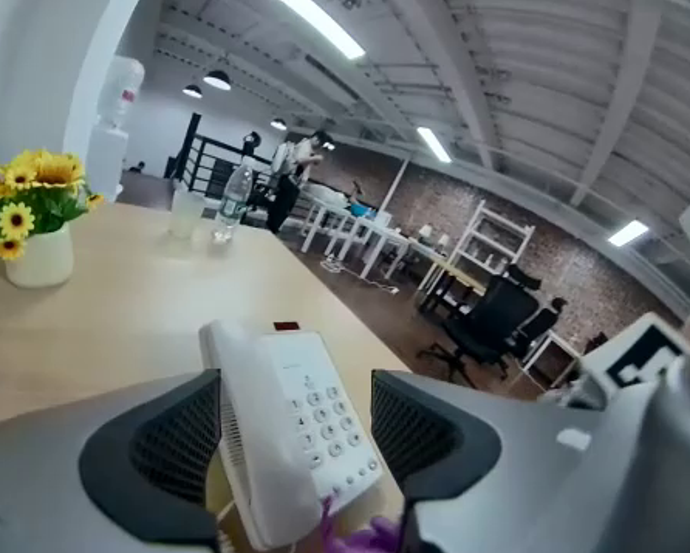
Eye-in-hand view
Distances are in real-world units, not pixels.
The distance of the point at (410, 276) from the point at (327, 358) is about 505cm.
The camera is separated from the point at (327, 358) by 29cm.
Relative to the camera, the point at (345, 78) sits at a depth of 308cm.
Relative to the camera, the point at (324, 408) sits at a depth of 24cm.
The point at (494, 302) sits 211cm from the camera.
